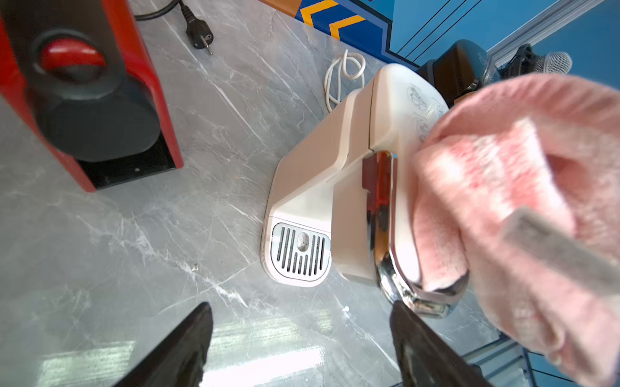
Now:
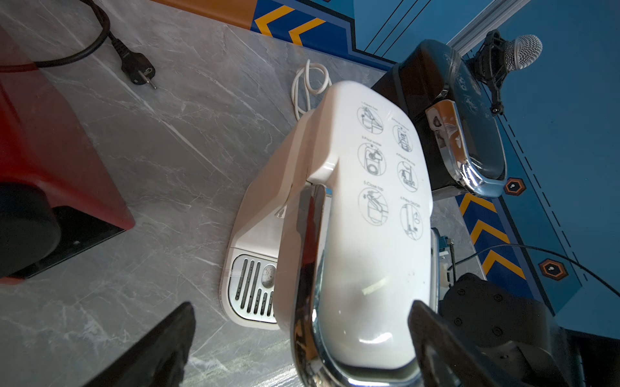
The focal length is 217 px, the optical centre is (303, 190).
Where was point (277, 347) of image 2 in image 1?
[289, 297]
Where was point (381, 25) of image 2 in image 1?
[417, 30]
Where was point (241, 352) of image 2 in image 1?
[259, 294]
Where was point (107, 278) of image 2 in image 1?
[157, 204]
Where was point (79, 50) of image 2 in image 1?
[153, 11]
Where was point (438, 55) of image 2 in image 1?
[472, 53]
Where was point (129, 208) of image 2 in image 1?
[180, 150]
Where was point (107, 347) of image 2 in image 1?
[152, 260]
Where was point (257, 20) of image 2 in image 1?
[303, 10]
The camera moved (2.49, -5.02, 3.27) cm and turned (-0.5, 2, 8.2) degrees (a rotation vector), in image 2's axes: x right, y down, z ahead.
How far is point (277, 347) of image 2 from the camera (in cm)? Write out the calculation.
In image 1: (289, 297)
Lens distortion: small, but non-square pixels can throw off triangulation
Estimated depth ≈ 29.8 cm
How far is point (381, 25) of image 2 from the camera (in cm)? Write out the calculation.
In image 1: (417, 30)
Lens distortion: small, but non-square pixels can throw off triangulation
Estimated depth ≈ 56.0 cm
